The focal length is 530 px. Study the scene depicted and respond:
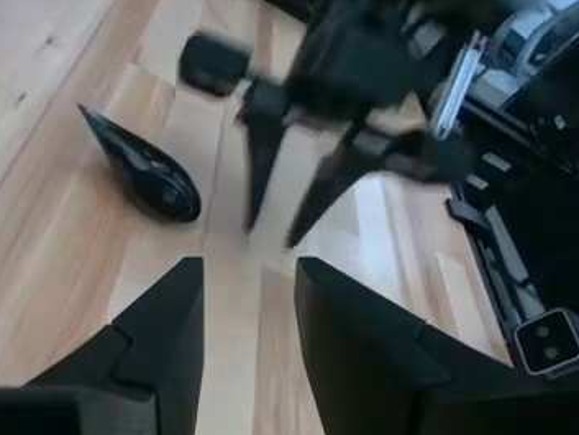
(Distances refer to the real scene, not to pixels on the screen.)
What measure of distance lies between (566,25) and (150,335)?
3.733 m

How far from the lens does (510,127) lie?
835mm

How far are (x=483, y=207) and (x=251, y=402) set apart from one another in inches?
27.34

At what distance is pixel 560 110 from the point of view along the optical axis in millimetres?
859

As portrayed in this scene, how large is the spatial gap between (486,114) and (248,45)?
0.415m

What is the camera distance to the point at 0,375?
20.9cm

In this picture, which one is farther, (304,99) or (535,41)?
(535,41)

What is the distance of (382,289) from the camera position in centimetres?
41.4

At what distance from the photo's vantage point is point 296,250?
383mm

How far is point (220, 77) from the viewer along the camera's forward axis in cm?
30.8

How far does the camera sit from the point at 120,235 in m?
0.294

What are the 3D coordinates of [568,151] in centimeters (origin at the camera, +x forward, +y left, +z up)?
(84.6, -40.4, 9.8)

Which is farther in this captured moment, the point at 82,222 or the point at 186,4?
the point at 186,4

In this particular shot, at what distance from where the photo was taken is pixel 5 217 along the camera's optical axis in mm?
255

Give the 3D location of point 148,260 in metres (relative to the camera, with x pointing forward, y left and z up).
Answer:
(0.296, 0.081, -0.024)

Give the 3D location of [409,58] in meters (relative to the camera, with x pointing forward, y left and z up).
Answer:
(0.294, -0.063, 0.086)

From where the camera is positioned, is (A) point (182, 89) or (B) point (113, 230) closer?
(B) point (113, 230)

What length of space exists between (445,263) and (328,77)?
10.10 inches

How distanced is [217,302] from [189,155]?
0.122 m

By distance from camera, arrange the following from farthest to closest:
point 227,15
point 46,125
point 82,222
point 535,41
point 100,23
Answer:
point 535,41, point 227,15, point 100,23, point 46,125, point 82,222

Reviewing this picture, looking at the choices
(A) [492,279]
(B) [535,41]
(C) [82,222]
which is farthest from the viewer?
(B) [535,41]

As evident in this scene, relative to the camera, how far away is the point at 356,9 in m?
0.300

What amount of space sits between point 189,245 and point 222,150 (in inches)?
4.27
